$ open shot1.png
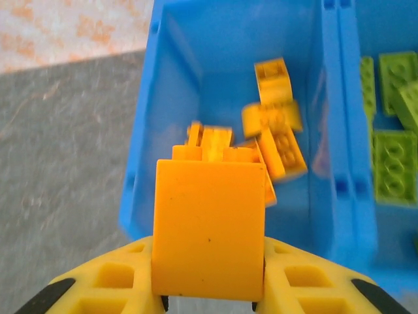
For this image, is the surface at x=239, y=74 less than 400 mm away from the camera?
Yes
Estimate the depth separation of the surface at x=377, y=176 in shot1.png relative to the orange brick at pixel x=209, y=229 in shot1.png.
152 mm
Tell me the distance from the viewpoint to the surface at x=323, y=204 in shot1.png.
195 mm
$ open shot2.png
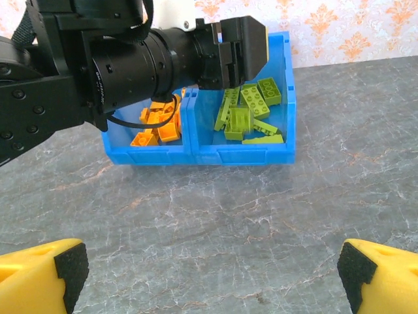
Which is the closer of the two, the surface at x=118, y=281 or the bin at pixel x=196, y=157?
The surface at x=118, y=281
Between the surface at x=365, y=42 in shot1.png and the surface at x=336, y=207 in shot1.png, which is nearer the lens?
The surface at x=336, y=207 in shot1.png
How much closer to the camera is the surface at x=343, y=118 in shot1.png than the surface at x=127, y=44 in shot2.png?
32 mm
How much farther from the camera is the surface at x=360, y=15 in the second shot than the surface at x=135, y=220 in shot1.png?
299 mm
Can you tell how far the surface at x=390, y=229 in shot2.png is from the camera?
318 mm
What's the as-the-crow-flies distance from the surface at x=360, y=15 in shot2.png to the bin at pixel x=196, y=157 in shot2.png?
416 mm
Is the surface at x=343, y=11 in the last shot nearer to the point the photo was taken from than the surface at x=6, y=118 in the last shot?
No
